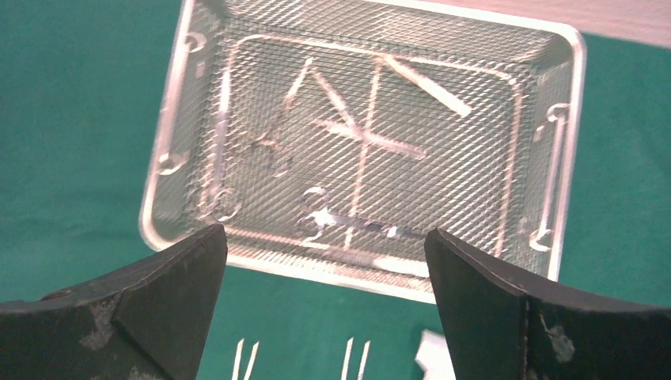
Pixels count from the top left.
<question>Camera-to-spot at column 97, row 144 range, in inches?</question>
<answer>About 14.2in.</answer>
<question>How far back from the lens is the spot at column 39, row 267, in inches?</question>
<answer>About 13.9in.</answer>
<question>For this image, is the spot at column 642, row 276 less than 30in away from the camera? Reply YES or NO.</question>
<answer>YES.</answer>
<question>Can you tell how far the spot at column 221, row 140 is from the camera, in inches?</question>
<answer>About 13.9in.</answer>
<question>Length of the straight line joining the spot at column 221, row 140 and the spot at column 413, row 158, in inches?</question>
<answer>About 7.8in.</answer>
